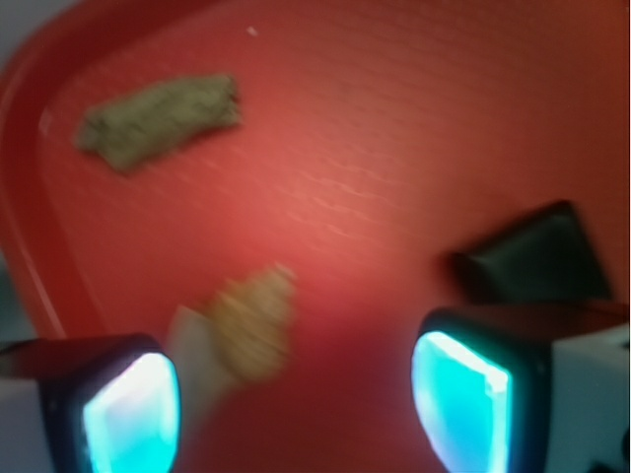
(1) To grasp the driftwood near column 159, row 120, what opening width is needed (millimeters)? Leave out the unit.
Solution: 24
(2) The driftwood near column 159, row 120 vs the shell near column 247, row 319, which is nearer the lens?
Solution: shell
